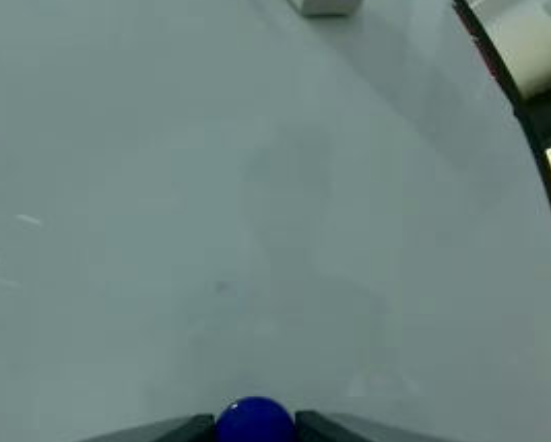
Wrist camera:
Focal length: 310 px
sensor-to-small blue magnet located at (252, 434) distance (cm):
9.2
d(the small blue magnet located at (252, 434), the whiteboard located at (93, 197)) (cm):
12.1
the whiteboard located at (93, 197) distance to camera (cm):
13.0
